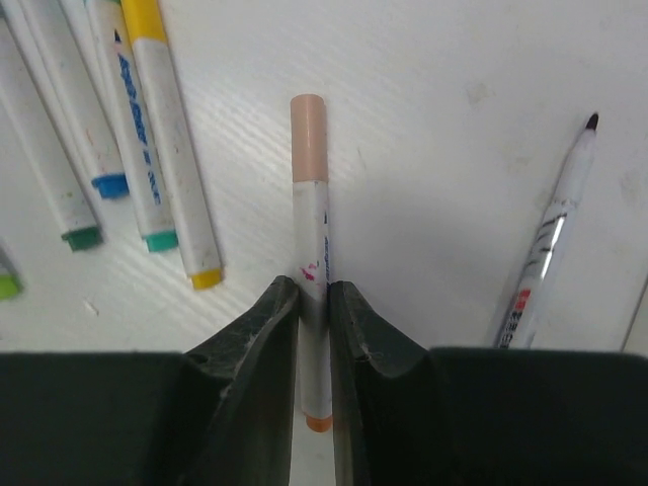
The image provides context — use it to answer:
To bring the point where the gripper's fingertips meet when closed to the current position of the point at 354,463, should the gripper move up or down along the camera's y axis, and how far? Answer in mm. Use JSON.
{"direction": "down", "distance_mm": 21}

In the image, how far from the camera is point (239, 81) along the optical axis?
0.489 feet

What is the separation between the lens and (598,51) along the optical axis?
143 mm

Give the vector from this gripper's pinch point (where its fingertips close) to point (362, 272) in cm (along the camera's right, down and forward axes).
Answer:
(1.8, -0.6, 0.2)

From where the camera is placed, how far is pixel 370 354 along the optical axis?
3.05 inches

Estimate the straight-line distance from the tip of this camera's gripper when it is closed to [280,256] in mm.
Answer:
18

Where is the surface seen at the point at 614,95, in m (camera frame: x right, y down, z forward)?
(0.107, -0.053, 0.144)

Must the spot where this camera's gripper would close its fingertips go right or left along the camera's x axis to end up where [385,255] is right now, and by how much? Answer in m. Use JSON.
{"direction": "right", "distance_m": 0.027}

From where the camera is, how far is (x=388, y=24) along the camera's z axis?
0.146 metres

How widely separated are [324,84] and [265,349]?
0.106m

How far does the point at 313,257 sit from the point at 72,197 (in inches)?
3.67

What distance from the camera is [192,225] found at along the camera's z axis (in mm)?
144

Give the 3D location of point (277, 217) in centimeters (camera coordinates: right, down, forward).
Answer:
(-1.7, -0.9, 15.2)

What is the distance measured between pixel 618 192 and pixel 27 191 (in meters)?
0.226

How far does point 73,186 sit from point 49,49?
4.9 cm

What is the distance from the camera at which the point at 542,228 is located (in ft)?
0.476

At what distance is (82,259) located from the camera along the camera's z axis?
0.156 metres

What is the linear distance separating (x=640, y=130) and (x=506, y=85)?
0.169 feet

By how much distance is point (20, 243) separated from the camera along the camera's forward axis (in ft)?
0.512

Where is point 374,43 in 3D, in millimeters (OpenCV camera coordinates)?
(20, -73, 146)

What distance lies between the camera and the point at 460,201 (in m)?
0.148

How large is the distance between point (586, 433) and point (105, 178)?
6.09 inches
